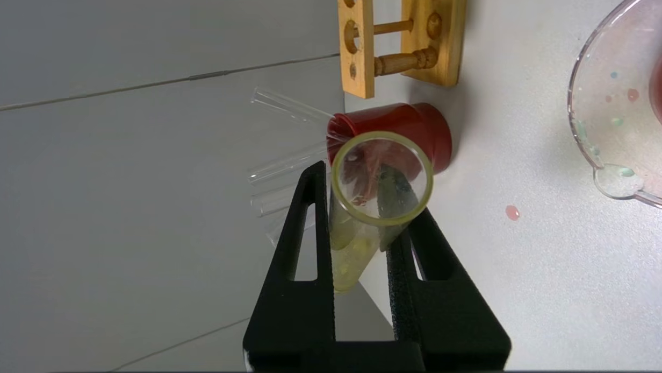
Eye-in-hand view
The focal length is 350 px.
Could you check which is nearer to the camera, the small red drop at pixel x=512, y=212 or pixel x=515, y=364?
the small red drop at pixel x=512, y=212
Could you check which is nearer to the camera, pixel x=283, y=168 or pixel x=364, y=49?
pixel x=364, y=49
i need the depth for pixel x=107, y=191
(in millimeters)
It's about 414 millimeters away.
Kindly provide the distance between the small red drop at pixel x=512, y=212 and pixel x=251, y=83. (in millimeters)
I get 325 millimeters.
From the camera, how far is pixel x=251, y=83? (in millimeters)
Approximately 431 millimeters.
